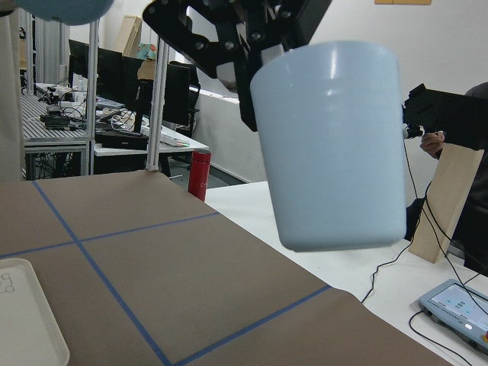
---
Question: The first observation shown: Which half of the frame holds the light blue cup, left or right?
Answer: Right.

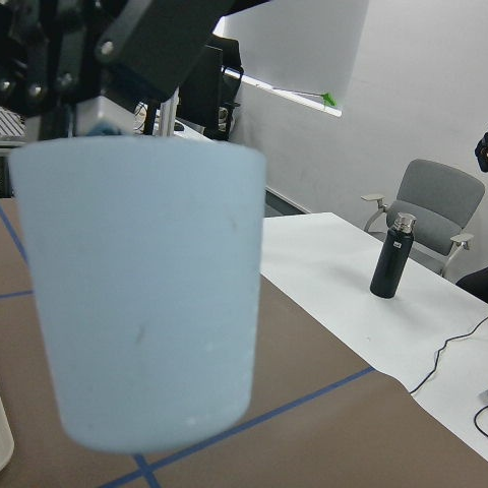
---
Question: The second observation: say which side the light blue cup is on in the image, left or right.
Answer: Left.

